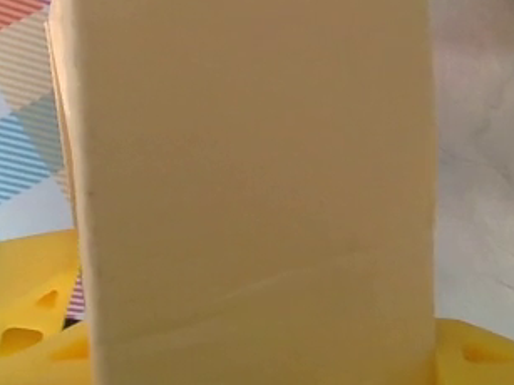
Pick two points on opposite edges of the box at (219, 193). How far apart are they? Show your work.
Real size ≈ 3.9 cm
Opposite edges: (76, 193), (436, 193)
Size in the image = 436 - 76 = 360 px
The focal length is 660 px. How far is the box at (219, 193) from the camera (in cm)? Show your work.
Depth = focal length × real size / size in the image = 660 × 3.9 / 360 = 7.2 cm
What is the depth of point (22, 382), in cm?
7.3
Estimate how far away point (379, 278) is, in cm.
7.3
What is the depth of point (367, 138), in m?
0.071
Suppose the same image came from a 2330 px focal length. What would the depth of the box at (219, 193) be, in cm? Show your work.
Depth = focal length × real size / size in the image = 2330 × 3.9 / 360 = 25.2 cm
